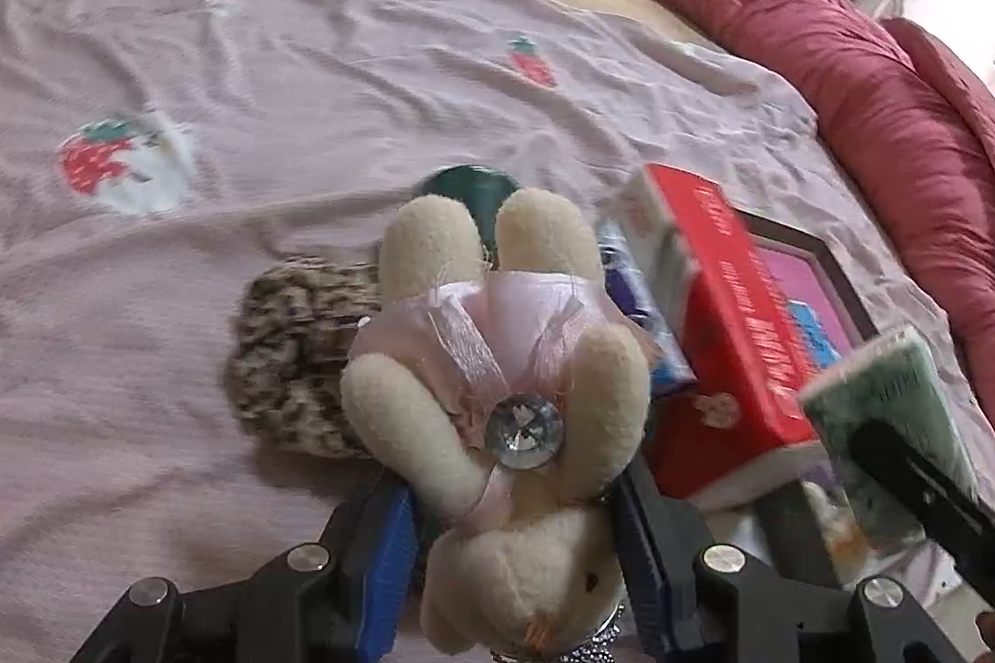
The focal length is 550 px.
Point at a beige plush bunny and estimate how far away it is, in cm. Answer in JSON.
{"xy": [523, 576], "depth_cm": 9.4}
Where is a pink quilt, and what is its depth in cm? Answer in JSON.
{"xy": [947, 172], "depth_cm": 66.7}
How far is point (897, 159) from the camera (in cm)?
74.3
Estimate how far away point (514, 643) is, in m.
0.09
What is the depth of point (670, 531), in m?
0.09
